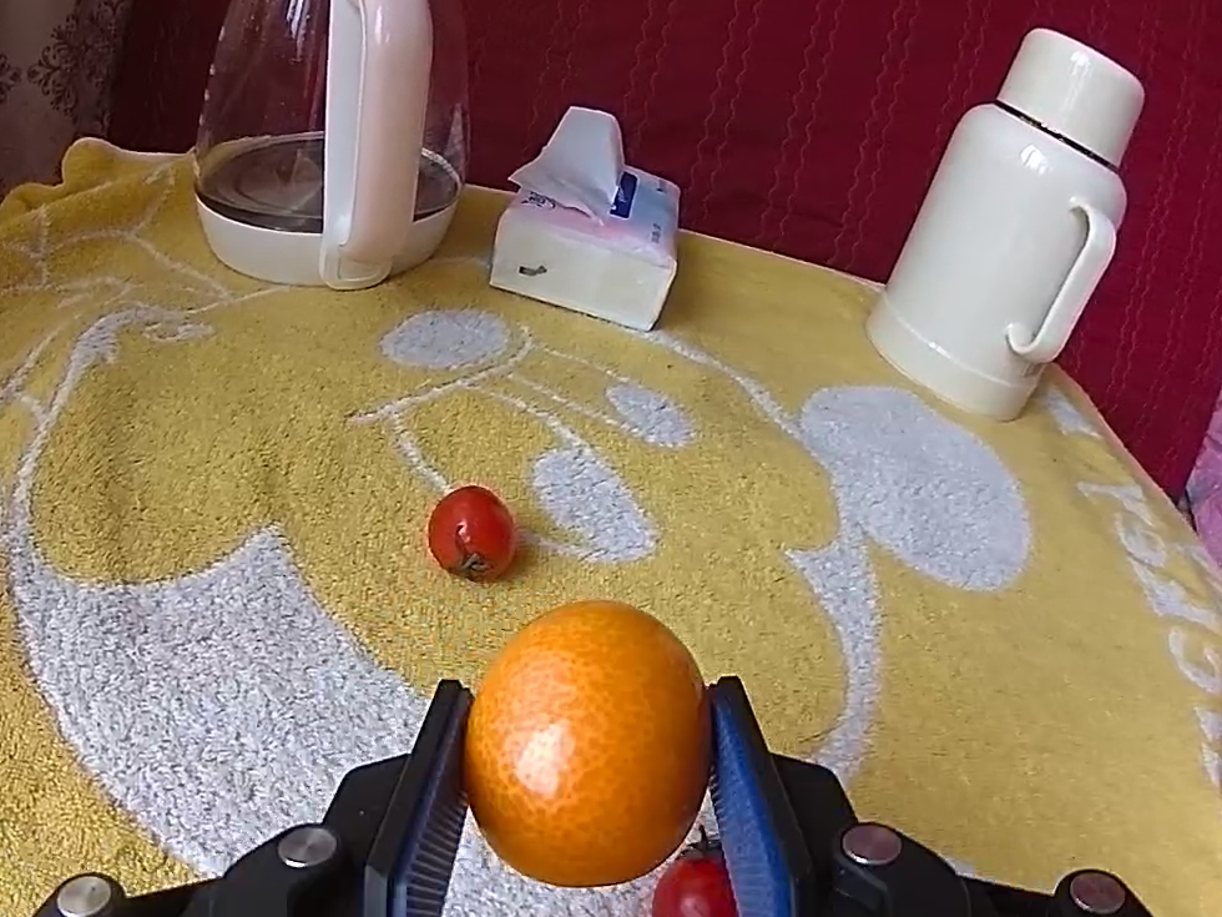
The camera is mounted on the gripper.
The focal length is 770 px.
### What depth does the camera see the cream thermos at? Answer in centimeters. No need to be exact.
37

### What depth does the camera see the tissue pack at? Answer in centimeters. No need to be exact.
37

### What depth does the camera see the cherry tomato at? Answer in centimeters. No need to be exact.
23

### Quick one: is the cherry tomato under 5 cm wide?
Yes.

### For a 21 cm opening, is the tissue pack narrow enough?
Yes.

